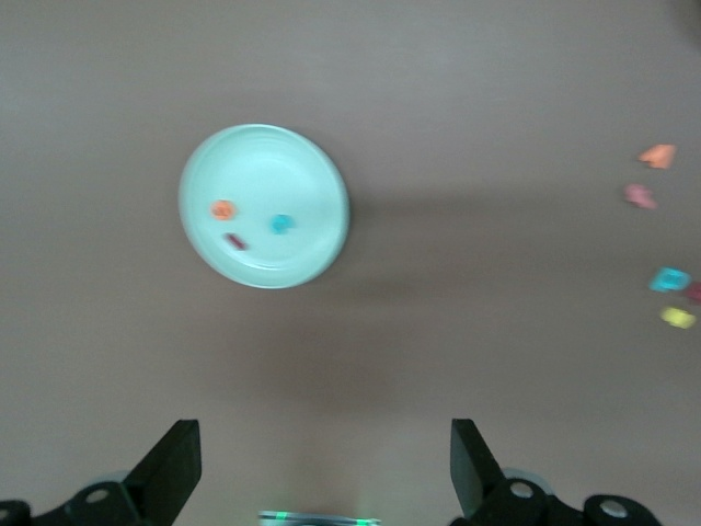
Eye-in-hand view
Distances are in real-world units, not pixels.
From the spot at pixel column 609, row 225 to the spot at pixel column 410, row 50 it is 304 mm.
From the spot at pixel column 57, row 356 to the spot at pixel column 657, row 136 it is 844 mm.
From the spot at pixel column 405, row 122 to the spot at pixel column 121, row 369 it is 537 mm.
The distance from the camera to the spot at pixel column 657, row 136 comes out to 459 mm.
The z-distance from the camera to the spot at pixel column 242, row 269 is 543 mm.
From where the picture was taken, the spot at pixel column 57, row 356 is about 633 mm away.
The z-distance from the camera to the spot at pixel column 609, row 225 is 495 mm.
